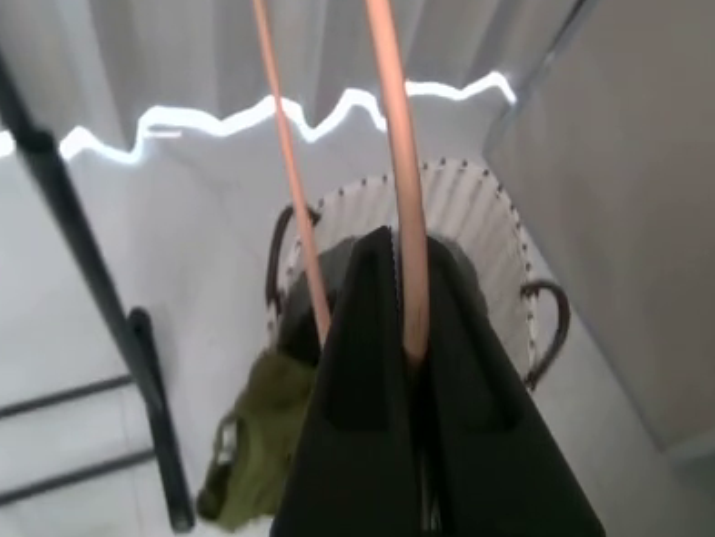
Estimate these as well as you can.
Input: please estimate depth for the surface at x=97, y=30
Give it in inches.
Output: Its depth is about 39.2 in.
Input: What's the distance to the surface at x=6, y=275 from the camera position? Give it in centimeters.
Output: Maybe 111.3 cm.
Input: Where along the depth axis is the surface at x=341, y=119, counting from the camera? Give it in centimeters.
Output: It's roughly 142.4 cm from the lens.
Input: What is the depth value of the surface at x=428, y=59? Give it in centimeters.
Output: Its depth is about 136.6 cm.
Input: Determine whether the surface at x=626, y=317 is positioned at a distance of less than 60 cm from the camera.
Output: Nope.
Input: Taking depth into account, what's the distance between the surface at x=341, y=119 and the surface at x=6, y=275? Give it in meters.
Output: Close to 0.803 m.
